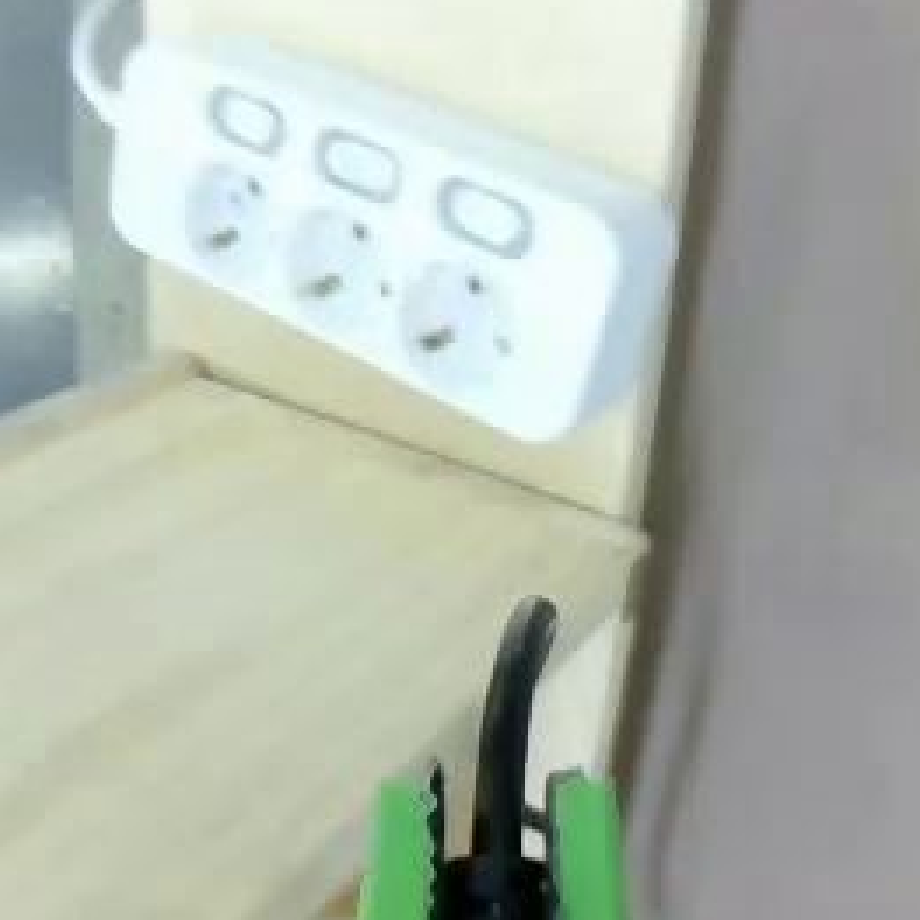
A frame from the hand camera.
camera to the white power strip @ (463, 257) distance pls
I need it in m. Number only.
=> 0.334
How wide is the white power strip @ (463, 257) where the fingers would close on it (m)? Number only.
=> 0.074
